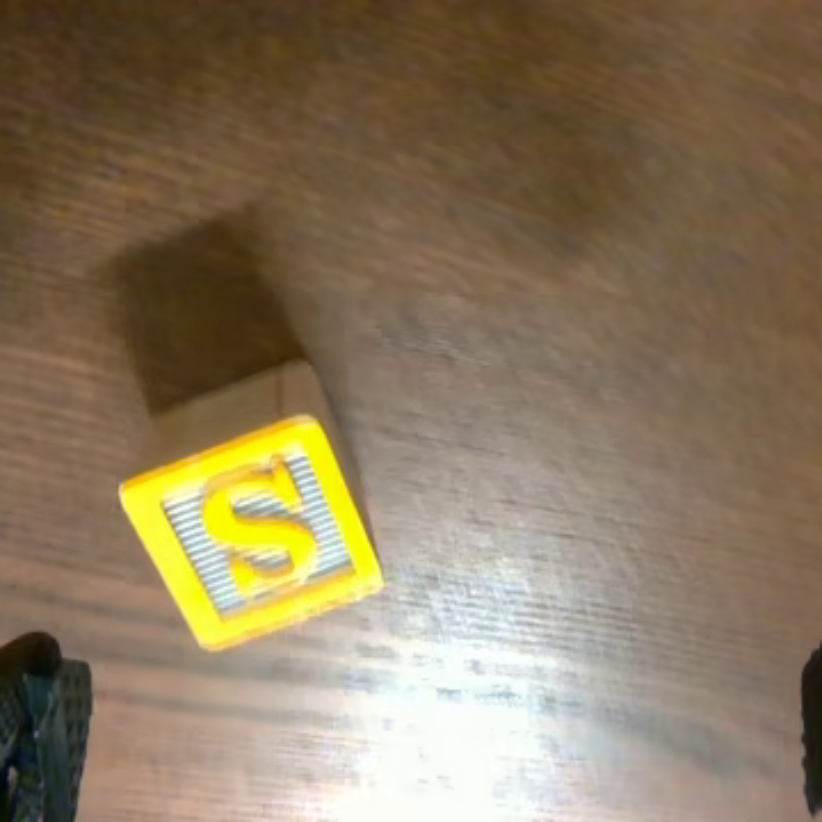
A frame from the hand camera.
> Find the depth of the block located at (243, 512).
approximately 0.113 metres
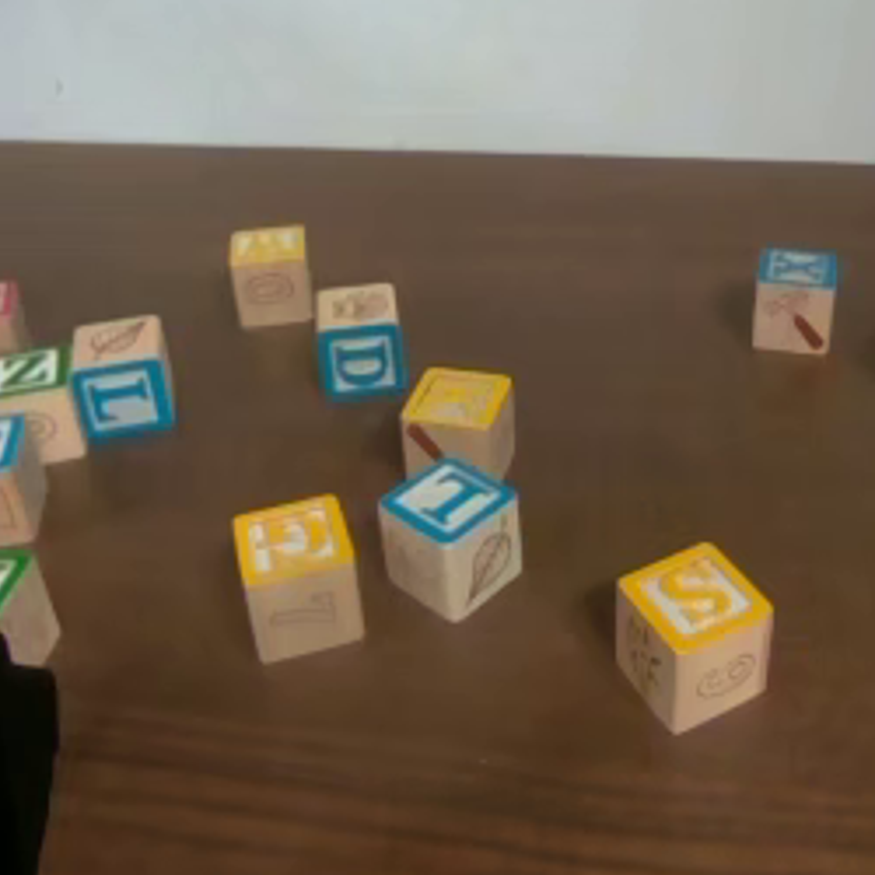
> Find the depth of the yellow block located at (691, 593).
approximately 0.303 metres
